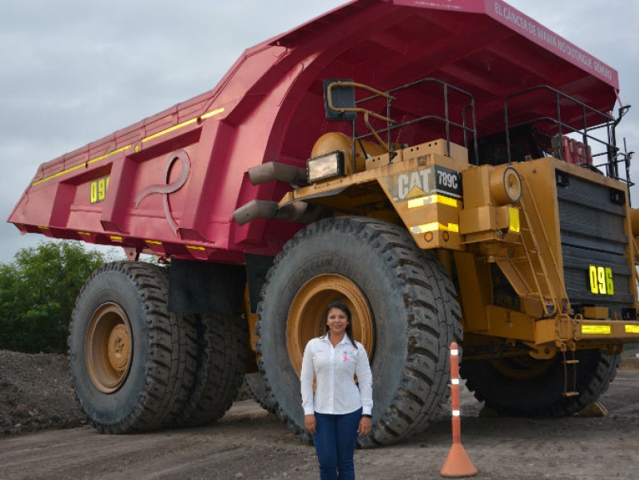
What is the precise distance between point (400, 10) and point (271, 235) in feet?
8.77

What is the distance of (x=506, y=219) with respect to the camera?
5.59 m

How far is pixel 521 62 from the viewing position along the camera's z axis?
22.9 feet

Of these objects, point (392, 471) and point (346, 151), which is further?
point (346, 151)

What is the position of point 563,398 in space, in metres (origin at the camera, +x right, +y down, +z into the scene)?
(2.55, 1.66, 7.64)

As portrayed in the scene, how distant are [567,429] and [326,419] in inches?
138

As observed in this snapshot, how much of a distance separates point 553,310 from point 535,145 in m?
2.72

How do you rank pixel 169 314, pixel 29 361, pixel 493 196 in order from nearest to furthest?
pixel 493 196
pixel 169 314
pixel 29 361

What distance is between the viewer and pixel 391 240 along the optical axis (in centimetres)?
576

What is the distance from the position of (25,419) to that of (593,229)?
797 centimetres

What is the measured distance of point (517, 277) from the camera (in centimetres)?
587

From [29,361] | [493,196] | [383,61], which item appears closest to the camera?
[493,196]

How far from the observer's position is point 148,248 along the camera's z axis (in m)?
9.13

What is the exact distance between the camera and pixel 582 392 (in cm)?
758

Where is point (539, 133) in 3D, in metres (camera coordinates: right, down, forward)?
(2.38, -1.15, 7.90)

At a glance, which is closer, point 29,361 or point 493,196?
point 493,196

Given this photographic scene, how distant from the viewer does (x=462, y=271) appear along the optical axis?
20.8 feet

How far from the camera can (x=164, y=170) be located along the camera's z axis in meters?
8.53

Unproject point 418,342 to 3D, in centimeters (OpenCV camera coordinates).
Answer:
(72, 75, 534)

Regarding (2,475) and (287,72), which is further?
(287,72)

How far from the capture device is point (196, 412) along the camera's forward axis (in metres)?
8.56

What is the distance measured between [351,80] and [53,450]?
4.72m

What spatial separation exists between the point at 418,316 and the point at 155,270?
14.5ft
